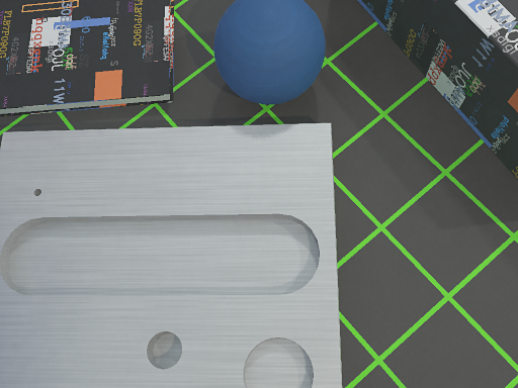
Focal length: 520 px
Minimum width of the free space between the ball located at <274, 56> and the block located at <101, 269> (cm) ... 1.3 cm
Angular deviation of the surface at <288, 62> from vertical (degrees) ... 39 degrees
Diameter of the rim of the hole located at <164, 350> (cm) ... 1.9 cm
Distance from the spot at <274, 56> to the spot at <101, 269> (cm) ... 15.4 cm
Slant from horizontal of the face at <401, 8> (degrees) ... 90 degrees
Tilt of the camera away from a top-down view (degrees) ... 19 degrees
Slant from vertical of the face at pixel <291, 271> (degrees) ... 90 degrees
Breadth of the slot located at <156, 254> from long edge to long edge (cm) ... 4.5 cm
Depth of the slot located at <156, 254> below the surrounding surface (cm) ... 1.0 cm
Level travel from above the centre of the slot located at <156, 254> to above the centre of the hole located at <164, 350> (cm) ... 5.1 cm
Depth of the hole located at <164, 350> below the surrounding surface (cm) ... 1.2 cm
